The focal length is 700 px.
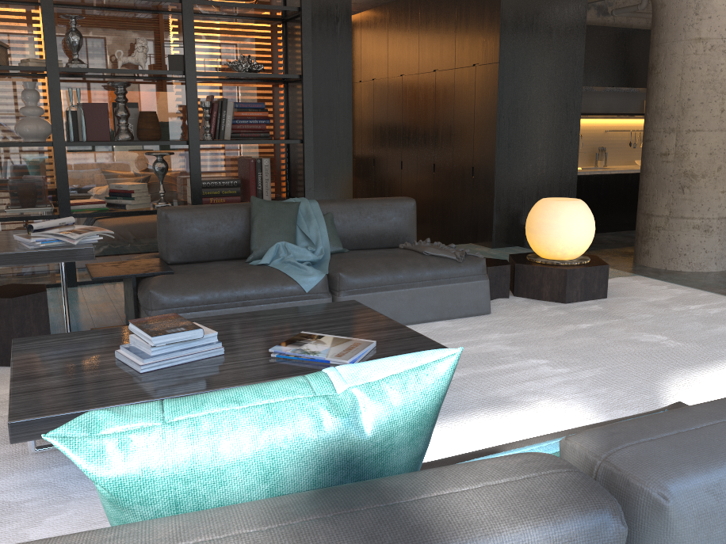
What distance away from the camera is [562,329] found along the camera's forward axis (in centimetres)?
401

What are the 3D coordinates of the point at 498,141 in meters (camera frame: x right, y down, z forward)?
(1.27, -1.22, 6.56)

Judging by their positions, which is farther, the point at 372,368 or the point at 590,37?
the point at 590,37

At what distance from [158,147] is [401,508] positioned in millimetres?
5419

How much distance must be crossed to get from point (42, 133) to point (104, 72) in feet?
2.19

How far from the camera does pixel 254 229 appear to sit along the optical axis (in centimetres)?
406

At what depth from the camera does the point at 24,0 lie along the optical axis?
5.14 m

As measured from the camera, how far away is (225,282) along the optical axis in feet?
11.9

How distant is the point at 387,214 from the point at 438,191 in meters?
3.11

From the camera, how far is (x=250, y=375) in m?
2.36

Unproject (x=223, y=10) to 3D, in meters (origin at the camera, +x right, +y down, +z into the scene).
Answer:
(-1.11, -2.10, 5.62)

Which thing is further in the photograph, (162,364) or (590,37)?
(590,37)

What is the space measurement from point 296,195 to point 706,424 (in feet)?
17.5

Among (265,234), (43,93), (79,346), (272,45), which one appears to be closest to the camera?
(79,346)

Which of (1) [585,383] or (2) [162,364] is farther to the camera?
(1) [585,383]

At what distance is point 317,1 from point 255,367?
13.0ft

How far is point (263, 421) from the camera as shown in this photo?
902mm

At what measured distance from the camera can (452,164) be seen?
724 cm

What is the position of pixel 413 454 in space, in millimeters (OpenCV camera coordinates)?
(70, 255, 979)

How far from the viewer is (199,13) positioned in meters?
5.73

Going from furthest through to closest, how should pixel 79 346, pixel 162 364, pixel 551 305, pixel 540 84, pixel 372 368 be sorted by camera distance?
1. pixel 540 84
2. pixel 551 305
3. pixel 79 346
4. pixel 162 364
5. pixel 372 368

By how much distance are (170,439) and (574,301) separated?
408 cm

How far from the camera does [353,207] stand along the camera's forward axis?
14.6 feet
